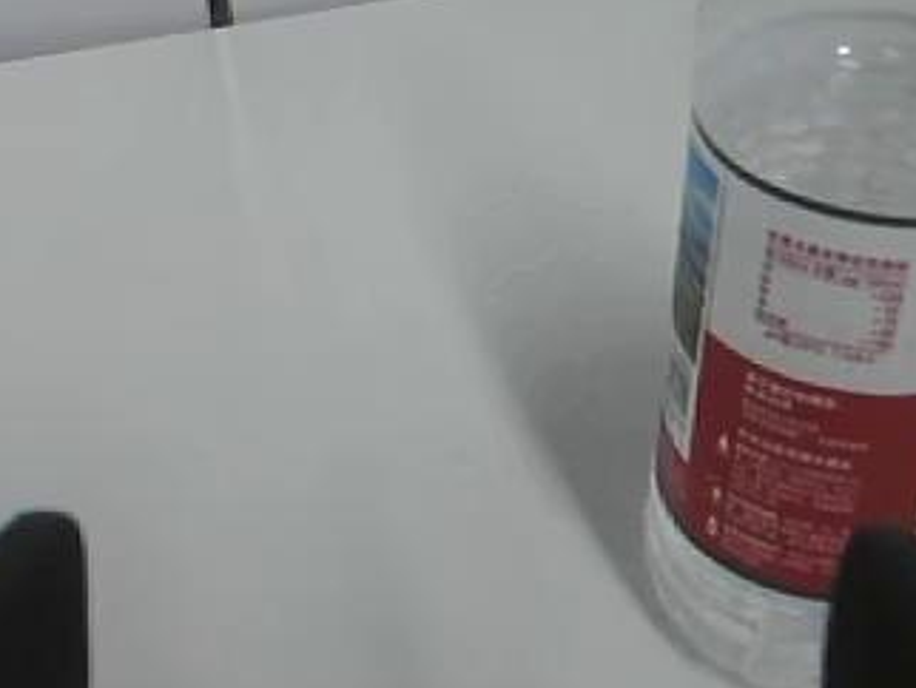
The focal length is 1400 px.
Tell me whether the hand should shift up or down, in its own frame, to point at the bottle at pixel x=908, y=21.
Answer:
Up
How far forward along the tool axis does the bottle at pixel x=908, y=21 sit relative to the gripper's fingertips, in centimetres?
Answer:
About 9.6 centimetres
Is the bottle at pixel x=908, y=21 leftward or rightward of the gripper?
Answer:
Right
